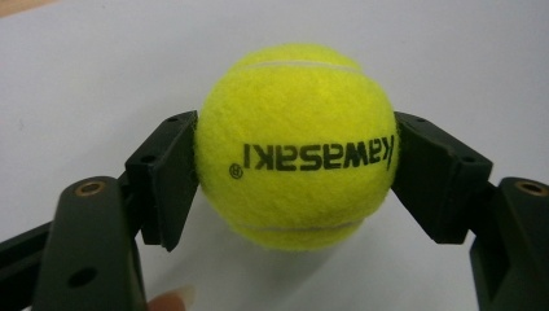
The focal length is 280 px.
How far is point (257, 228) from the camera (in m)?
0.073
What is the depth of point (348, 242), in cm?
13.1
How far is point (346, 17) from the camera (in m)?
0.187
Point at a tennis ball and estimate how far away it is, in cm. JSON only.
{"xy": [295, 139], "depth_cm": 6.1}
